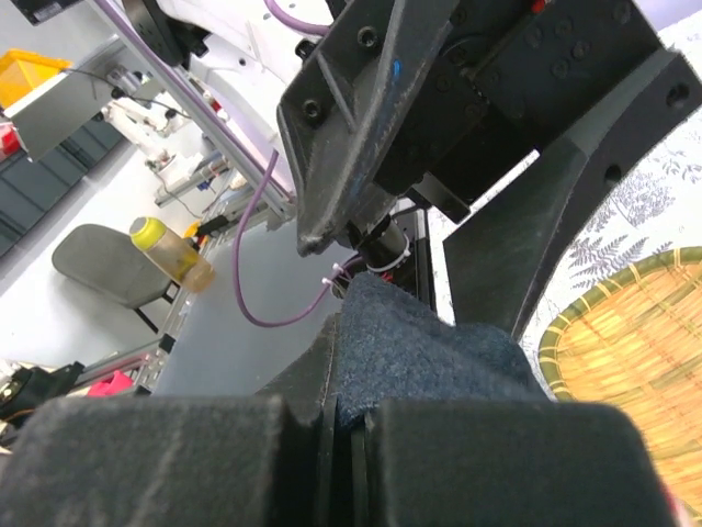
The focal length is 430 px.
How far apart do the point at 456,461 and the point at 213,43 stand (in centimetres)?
46.3

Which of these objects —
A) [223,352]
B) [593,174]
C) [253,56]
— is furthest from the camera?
[223,352]

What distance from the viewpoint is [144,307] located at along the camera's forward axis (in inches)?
93.51

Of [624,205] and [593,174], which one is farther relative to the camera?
[624,205]

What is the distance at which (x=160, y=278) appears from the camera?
214.5cm

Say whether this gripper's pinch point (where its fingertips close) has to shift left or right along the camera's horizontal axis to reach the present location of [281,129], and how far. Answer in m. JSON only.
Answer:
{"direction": "left", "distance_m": 0.022}

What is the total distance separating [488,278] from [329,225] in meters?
0.063

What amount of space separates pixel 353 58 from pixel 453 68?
3.6cm

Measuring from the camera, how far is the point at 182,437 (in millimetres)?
33

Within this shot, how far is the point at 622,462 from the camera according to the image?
3.1cm

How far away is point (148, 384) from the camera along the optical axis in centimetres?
73.8

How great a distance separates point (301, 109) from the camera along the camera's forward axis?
15.1 centimetres

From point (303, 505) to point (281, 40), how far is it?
339 millimetres

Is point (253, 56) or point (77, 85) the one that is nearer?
point (253, 56)

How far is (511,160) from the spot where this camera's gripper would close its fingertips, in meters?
0.096

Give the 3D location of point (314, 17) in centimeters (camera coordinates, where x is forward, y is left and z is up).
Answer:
(30.2, 2.6, 17.7)

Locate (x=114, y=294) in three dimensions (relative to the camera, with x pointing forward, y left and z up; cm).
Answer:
(212.6, 117.7, -13.1)

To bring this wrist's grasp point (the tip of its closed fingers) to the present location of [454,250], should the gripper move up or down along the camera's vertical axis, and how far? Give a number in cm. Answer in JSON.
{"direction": "up", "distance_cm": 2.6}

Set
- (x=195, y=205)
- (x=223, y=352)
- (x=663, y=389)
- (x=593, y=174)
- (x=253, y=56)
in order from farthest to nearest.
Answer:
(x=195, y=205) > (x=223, y=352) > (x=253, y=56) > (x=663, y=389) > (x=593, y=174)

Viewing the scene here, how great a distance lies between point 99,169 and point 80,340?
1.024 meters

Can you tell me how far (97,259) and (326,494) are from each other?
244.3cm

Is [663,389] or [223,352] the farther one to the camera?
[223,352]

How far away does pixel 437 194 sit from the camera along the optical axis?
18.4 cm

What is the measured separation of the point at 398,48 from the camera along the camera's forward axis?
0.109 metres

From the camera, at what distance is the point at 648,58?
0.143m

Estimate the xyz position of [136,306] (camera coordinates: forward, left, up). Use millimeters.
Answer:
(2157, 1082, -194)

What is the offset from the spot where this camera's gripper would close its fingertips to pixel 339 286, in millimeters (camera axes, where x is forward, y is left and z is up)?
(456, 15, -6)
